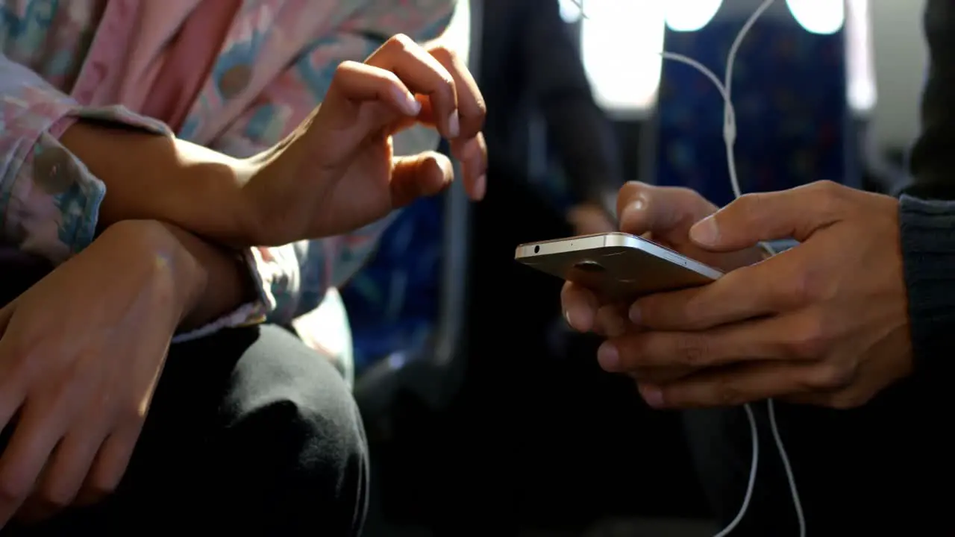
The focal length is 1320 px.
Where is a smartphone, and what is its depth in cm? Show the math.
Location: (617, 264)
Endpoints: (515, 252), (720, 275)
Apparent span = sqrt((720 - 515)^2 + (275 - 252)^2) = 206 px
Physical span ≈ 8.5 cm
Depth = focal length * physical span / apparent span = 1320 * 8.5 / 206 = 54.5 cm
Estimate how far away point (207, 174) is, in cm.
54.4
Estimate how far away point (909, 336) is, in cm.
56.9
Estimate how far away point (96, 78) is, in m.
0.608
